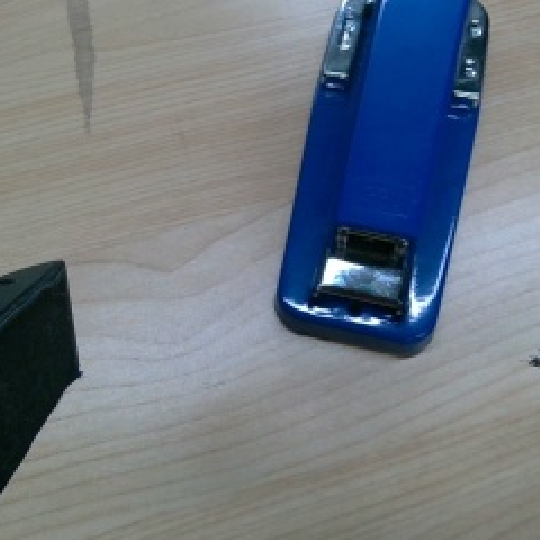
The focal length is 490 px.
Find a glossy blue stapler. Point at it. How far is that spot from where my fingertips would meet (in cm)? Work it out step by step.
Where the fingertips would meet: at (309, 278), depth ≈ 11.2 cm
Glossy blue stapler: at (397, 106), depth ≈ 13.5 cm
Forward = object depth - fingertip depth = 13.5 - 11.2 = 2.3 cm
Right of the fingertips ≈ 2.7 cm
Down from the fingertips ≈ -4.7 cm
Straight-line distance = sqrt(forward^2 + right^2 + down^2) = sqrt(2.3^2 + 2.7^2 + (-4.7)^2) = 5.9 cm
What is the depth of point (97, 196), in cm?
18.3
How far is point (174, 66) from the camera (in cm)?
20.0
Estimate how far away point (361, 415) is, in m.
0.147
